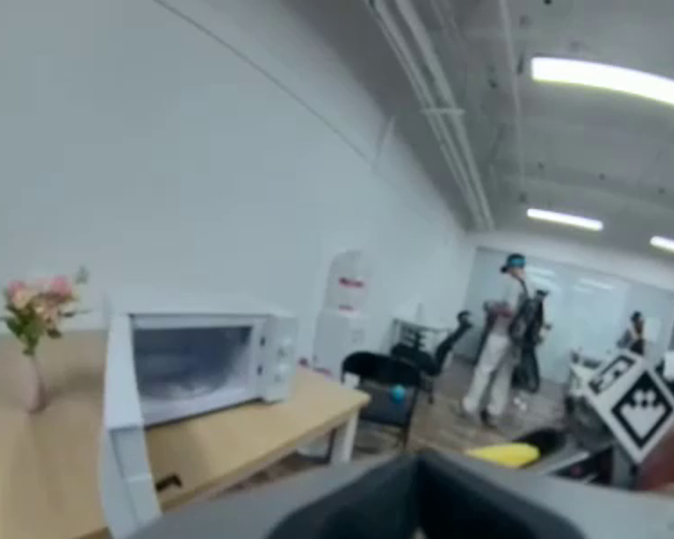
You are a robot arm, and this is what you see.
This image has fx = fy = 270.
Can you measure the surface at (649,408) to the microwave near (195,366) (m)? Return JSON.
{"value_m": 0.93}

